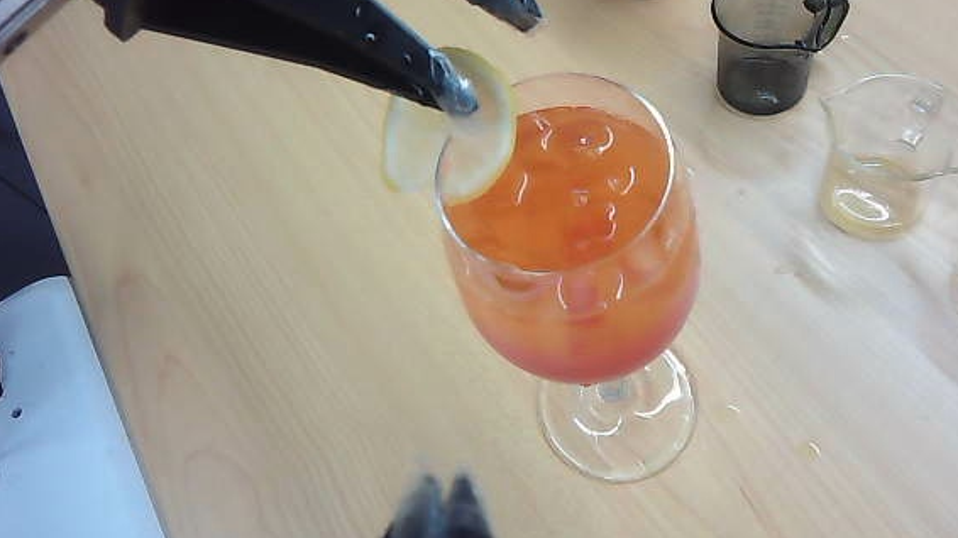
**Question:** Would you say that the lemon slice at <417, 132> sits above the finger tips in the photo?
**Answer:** yes

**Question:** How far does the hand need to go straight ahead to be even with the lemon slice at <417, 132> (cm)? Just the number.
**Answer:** 12.7

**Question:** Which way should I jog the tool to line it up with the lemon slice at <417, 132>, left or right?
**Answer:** left

